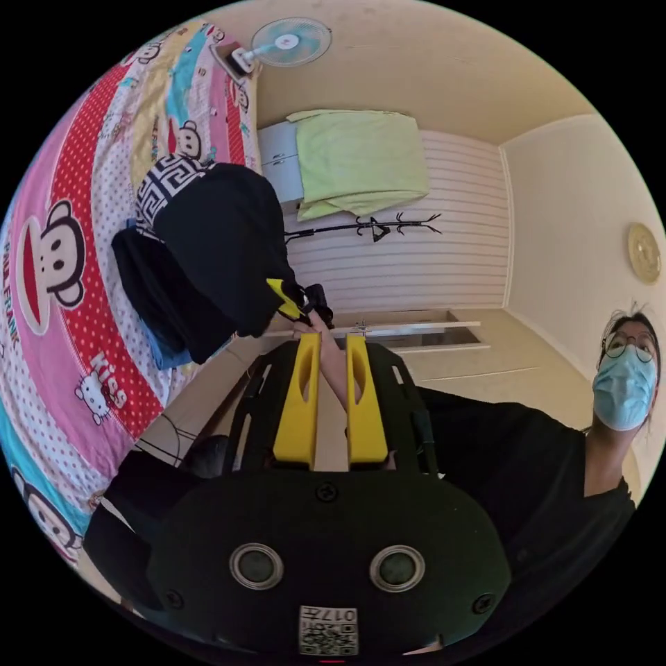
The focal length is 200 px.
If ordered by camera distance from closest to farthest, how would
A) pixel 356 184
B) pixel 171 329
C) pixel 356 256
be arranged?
pixel 171 329, pixel 356 184, pixel 356 256

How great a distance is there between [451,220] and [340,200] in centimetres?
135.7

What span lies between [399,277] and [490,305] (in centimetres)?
147.5

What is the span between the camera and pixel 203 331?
45.3 centimetres

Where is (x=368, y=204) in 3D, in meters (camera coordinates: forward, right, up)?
(1.686, 0.306, 1.370)

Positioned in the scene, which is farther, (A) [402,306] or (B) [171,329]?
(A) [402,306]

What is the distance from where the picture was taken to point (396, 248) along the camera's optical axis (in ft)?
6.91

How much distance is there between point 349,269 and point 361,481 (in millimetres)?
2451

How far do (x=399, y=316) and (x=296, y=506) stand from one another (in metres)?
2.64

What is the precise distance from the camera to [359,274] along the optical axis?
7.674ft

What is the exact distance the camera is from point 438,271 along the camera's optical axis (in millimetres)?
2192

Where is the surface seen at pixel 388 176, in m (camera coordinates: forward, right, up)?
(1.466, 0.495, 1.584)

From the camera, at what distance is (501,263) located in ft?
6.54

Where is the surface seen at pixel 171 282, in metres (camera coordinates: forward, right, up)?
(0.348, -0.391, 0.137)

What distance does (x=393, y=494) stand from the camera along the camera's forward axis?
0.05 metres

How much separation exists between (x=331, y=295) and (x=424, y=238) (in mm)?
1361

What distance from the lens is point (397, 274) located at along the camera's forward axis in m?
2.28

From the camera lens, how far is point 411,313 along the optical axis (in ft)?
8.18

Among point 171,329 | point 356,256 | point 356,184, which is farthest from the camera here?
point 356,256

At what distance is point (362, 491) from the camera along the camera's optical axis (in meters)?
0.05

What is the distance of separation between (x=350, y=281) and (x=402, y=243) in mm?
780

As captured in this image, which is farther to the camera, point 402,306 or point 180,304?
point 402,306
